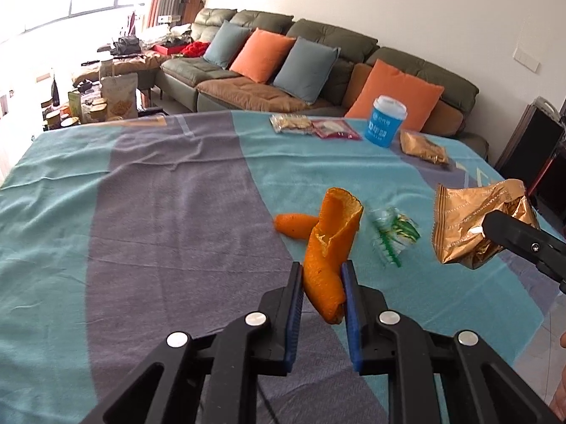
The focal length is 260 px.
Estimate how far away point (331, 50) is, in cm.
133.6
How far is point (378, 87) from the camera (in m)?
1.263
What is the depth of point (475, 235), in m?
0.138
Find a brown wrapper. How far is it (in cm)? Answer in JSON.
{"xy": [457, 237], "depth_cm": 14.4}
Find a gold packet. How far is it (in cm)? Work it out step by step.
Pixel: (281, 121)
Opposite edges: (270, 123), (311, 124)
Span in the image = sqrt((311 - 270)^2 + (124 - 123)^2) = 41 px
True span ≈ 6.3 cm
Distance from the camera = focal length * true span / span in the image = 260 * 6.3 / 41 = 40.0 cm
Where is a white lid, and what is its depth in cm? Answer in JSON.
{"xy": [389, 106], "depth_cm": 39.7}
